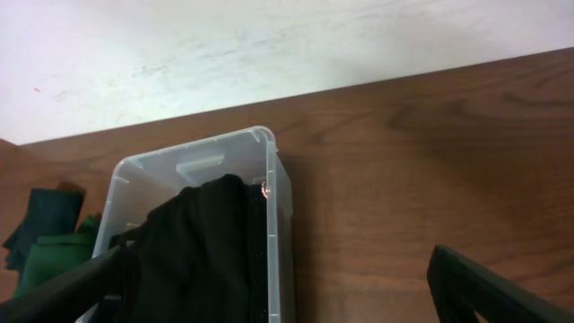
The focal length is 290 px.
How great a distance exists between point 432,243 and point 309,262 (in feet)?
0.56

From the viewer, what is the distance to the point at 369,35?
0.44 meters

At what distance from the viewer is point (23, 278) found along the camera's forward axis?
0.50 meters

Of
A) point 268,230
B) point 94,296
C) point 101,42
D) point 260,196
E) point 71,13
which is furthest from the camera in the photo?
point 101,42

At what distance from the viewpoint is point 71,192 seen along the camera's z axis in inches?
25.35

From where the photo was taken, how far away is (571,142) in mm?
385

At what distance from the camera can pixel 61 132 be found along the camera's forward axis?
76.6 cm

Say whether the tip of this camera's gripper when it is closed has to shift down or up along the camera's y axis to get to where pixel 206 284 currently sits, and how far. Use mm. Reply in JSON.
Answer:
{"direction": "down", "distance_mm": 116}

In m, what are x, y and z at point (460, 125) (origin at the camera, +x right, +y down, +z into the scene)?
(0.270, -0.054, 0.443)

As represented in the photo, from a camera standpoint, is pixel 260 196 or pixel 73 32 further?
pixel 73 32

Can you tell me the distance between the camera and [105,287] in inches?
3.03

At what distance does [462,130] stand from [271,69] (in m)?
0.32

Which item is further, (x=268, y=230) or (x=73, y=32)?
(x=73, y=32)

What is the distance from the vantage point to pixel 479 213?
15.19 inches

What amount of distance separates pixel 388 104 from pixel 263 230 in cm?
31.1

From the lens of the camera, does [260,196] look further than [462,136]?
No

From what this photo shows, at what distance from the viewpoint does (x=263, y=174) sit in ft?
1.64

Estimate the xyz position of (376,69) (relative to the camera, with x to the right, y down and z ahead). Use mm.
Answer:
(158, -156, 500)

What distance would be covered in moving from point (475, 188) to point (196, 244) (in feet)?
1.26

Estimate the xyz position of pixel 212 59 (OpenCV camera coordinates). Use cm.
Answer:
(-12.5, -17.4, 50.1)

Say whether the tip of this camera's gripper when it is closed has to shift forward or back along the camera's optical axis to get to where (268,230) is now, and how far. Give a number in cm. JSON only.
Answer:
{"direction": "forward", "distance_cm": 23.9}

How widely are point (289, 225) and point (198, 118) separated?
34.4 centimetres

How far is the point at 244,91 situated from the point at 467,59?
39.2 cm

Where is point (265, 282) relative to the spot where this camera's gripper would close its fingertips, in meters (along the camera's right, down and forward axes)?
(-0.021, 0.103, 0.233)

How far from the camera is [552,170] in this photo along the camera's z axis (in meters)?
0.38

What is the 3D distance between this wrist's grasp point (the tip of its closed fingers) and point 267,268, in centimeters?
25.2

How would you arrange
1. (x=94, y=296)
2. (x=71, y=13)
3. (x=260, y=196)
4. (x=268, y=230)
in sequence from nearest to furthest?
(x=94, y=296), (x=268, y=230), (x=260, y=196), (x=71, y=13)
